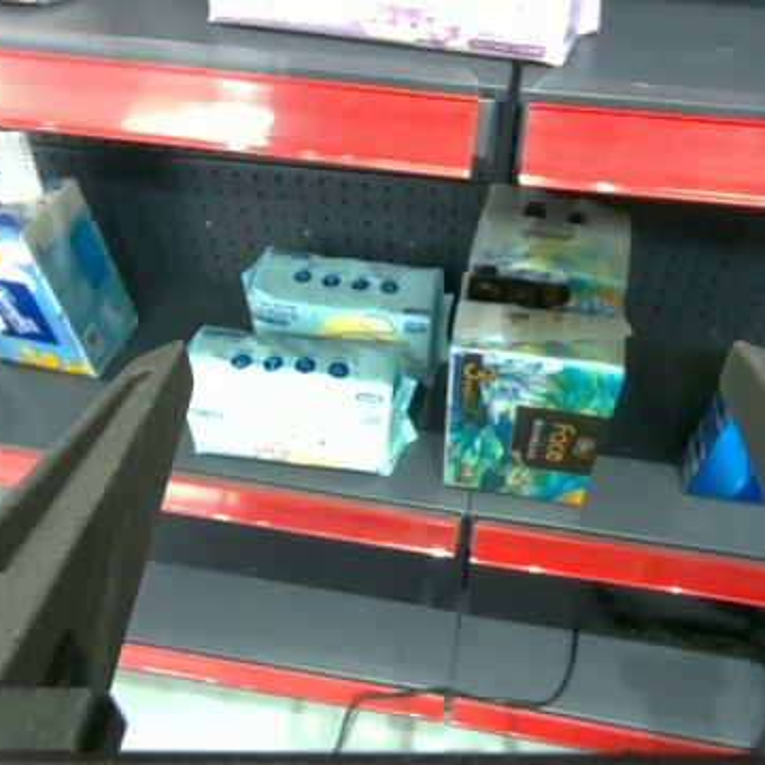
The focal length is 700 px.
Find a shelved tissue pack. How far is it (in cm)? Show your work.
Position in the image: (298, 402)
Endpoints: (294, 462), (308, 338)
Apparent span = √((308 − 294)² + (462 − 338)²) = 125 px
Real span ≈ 11.7 cm
Depth = focal length × real span / apparent span = 700 × 11.7 / 125 = 65.5 cm
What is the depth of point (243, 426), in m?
0.64
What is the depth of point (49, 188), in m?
0.66
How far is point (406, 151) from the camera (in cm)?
35.9
